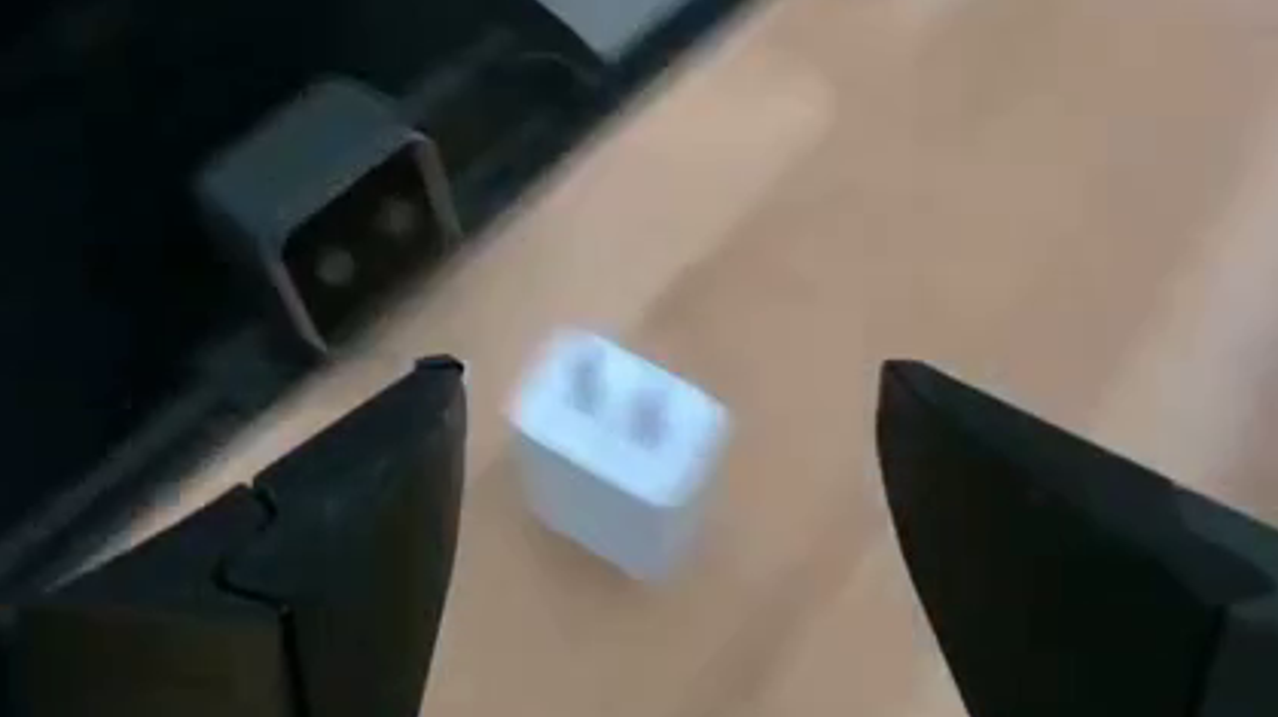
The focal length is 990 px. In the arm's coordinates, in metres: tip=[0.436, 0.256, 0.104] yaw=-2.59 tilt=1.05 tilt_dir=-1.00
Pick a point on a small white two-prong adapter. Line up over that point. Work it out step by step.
Small white two-prong adapter: pixel (620, 453)
Where the gripper would land: (645, 664)
Error right in the image ~ -0.004 m
Error up in the image ~ 0.021 m
Image right, in the arm's axes = (cos(yaw), sin(yaw)) = (cos(-2.59), sin(-2.59)) = (-0.852, -0.524)
Image up, in the arm's axes = (-sin(yaw), cos(yaw)) = (0.524, -0.852)
Move = error right * image right + error up * image up = -0.004 * (-0.852, -0.524) + 0.021 * (0.524, -0.852) = (0.014, -0.016) m
New position = tip + move = (0.436, 0.256) + (0.014, -0.016) = (0.450, 0.240) m
Length of the move = sqrt(0.014**2 + (-0.016)**2) = 0.021 m
Lined up to begin with (within 0.02 m)? 0.021 >= 0.02, so no
